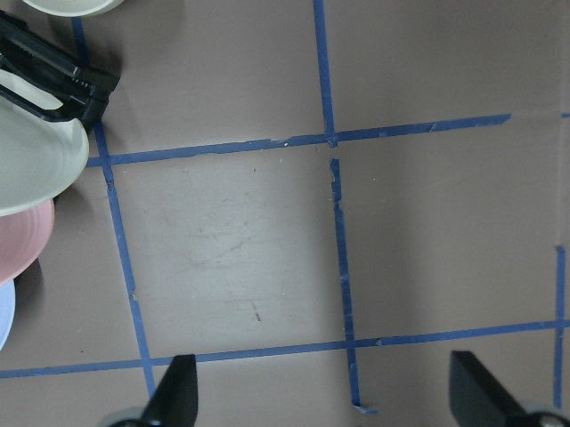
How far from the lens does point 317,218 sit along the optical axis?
446mm

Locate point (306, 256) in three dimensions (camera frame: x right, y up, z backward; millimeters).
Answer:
(20, -49, -456)

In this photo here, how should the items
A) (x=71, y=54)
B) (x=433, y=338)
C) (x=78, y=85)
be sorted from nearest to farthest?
(x=78, y=85)
(x=71, y=54)
(x=433, y=338)

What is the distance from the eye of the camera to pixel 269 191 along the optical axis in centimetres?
43.9

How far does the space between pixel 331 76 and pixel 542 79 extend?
0.210m

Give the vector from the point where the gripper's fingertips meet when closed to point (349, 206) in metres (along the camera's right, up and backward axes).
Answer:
(0.053, 0.065, -0.282)

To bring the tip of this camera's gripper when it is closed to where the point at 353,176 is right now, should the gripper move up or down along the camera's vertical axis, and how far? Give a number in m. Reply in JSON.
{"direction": "up", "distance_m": 0.097}

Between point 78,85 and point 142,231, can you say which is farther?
point 142,231

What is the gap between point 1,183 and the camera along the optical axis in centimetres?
34.1

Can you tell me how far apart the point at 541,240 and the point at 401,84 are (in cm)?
22.9

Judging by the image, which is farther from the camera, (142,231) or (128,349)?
(128,349)

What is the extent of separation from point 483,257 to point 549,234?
7.4 centimetres

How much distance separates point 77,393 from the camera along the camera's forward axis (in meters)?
0.496

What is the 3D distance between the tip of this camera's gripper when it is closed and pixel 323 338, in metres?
0.330

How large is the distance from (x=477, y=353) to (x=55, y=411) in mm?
513

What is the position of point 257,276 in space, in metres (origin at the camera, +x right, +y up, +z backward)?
(-0.035, -0.071, -0.461)

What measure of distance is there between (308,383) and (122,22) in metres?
0.441

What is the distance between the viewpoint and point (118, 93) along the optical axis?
417 mm

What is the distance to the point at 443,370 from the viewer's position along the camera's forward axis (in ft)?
1.594

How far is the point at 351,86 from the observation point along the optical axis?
415mm

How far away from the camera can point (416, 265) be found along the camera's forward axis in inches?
17.99

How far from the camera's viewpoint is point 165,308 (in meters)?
0.470

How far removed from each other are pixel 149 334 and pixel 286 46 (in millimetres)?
353

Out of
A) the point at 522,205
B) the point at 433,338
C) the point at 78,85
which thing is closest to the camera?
the point at 78,85

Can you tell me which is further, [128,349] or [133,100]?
[128,349]

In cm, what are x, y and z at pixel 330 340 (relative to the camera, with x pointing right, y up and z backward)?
(4.9, -14.8, -47.8)

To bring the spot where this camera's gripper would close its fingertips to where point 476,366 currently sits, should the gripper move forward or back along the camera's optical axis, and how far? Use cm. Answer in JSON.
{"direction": "back", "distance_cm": 3.0}
